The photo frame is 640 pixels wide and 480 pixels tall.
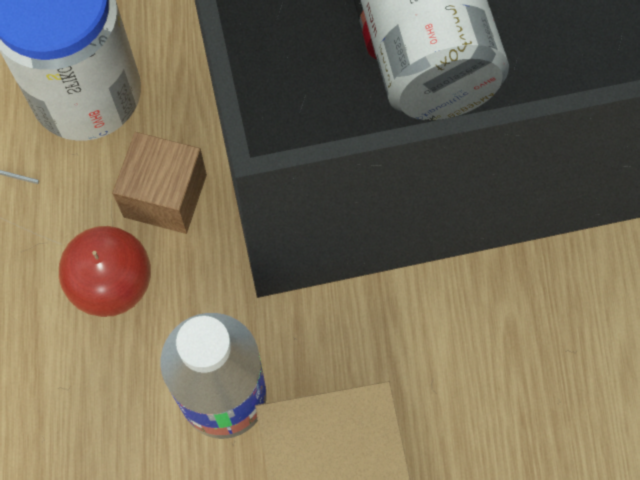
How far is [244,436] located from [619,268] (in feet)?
0.972

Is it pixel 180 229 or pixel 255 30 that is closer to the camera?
pixel 180 229

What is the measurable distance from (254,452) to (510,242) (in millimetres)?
238

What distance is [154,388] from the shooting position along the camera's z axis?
76.7cm

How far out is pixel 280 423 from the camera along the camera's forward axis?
0.705 metres

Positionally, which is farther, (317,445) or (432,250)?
(432,250)

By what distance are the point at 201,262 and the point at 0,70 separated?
0.226 meters

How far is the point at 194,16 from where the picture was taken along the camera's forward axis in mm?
869

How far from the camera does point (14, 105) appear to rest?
0.842m

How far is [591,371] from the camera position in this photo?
0.772 metres

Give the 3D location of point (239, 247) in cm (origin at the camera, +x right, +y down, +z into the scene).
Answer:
(-5.9, 0.5, 80.3)

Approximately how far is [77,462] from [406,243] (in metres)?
0.270

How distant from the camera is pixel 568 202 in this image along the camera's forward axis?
29.23 inches

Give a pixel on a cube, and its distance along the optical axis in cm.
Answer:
[160, 182], 76.7 cm

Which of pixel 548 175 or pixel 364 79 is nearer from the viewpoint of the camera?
pixel 548 175

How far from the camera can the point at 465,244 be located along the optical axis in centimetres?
77.9

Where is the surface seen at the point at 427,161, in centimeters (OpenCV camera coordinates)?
(6.1, -4.4, 62.0)

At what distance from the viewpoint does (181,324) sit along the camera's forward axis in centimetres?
67.2
